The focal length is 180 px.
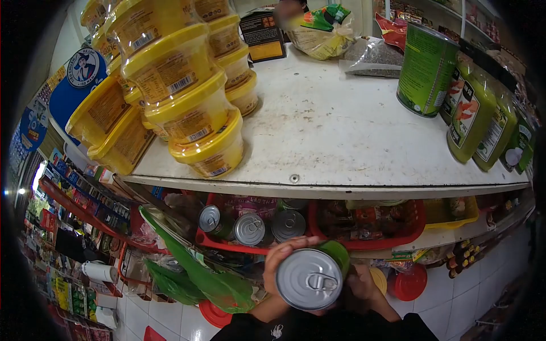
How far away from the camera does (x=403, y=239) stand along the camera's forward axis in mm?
319

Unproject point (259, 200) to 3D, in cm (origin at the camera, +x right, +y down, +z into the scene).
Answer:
(-6.1, 9.0, 53.4)

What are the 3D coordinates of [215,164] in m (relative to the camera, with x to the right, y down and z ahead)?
(-0.056, -0.006, 0.146)

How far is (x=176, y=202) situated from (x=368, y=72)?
0.536m

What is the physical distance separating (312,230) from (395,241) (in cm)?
21.3

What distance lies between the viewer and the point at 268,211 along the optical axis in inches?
19.24

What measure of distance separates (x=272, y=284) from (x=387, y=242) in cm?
31.7

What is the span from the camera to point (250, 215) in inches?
15.28

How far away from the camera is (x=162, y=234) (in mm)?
352

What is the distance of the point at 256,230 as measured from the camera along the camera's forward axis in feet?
1.217

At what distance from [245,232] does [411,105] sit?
1.279 ft

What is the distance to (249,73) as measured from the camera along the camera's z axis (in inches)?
7.51

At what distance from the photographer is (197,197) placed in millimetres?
474

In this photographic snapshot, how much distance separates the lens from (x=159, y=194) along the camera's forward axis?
0.510 m

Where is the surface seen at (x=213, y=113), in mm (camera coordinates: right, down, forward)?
(-51, -45, 125)

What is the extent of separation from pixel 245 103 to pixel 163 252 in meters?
0.761

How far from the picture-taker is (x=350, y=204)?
15.55 inches
